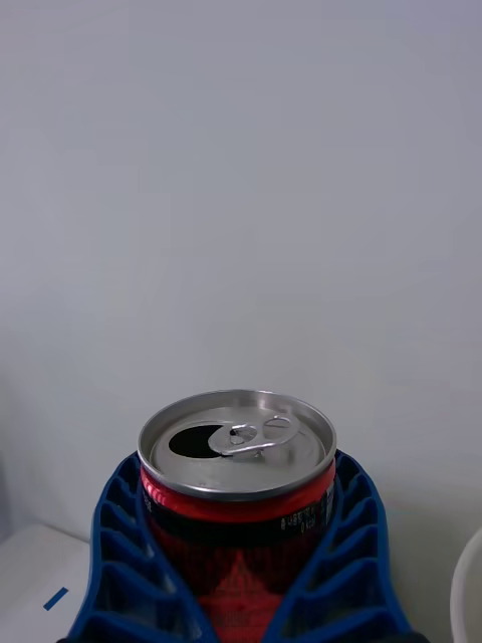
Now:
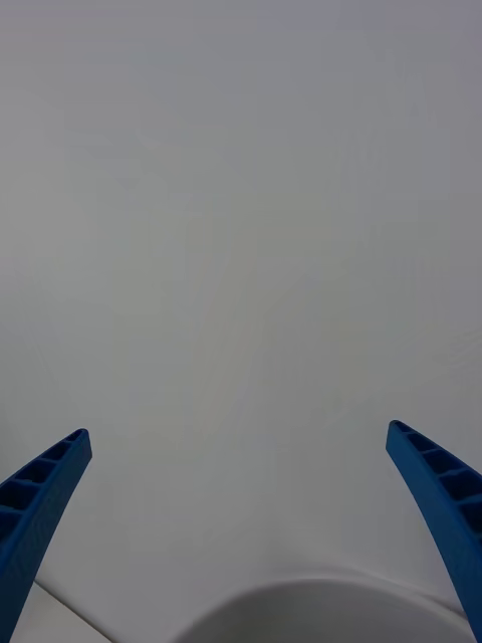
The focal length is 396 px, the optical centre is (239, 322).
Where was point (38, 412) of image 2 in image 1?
[65, 395]
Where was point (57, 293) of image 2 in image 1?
[76, 309]
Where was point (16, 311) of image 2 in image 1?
[45, 324]
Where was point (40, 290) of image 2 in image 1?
[63, 308]
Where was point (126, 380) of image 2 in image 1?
[127, 362]
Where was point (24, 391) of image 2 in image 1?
[53, 381]
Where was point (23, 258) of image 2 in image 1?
[49, 287]
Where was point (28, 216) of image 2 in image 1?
[52, 259]
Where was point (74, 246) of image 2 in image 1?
[86, 278]
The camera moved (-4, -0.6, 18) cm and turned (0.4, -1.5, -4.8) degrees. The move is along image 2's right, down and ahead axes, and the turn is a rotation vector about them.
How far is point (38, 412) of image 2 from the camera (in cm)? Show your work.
Match in image 1: (65, 395)
Lens distortion: small
Without the rotation = (65, 395) rotated by (-0.4, 1.5, 4.8) degrees = (71, 383)
Disparity in x = 71 - 38 = 33 px
Pixels from centre = 71 - 239 = -168 px
Depth = (focal length · move right - pixels from centre · move ahead) / disparity = (396 · (-4) - (-168) · 18) / 33 = (-1584 - (-3024)) / 33 = 1440 / 33 = 43.6 cm
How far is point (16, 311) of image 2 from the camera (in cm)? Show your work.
Match in image 1: (45, 324)
Lens distortion: small
Without the rotation = (45, 324) rotated by (-0.4, 1.5, 4.8) degrees = (58, 311)
Disparity in x = 58 - 16 = 42 px
Pixels from centre = 58 - 239 = -181 px
Depth = (focal length · move right - pixels from centre · move ahead) / disparity = (396 · (-4) - (-181) · 18) / 42 = (-1584 - (-3258)) / 42 = 1674 / 42 = 39.9 cm
